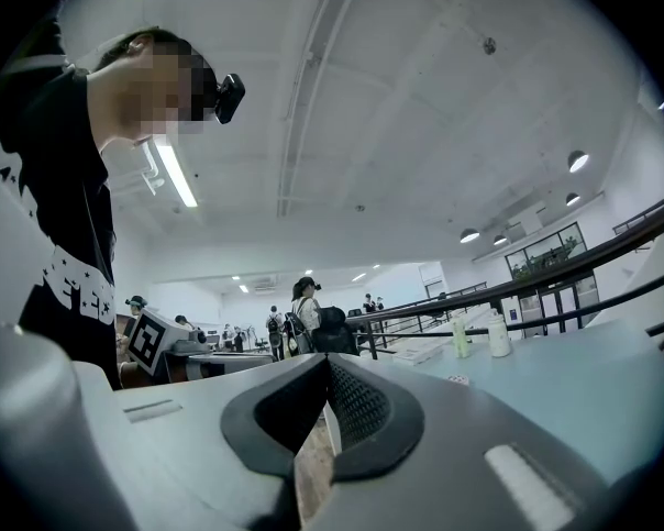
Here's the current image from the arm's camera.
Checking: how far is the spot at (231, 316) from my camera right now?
488 cm
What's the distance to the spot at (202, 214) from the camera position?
276 cm
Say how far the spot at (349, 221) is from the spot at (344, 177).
116 cm
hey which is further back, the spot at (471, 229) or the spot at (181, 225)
The spot at (471, 229)
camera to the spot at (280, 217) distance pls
351 cm
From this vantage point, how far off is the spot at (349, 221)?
400 cm
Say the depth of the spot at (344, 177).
305 cm
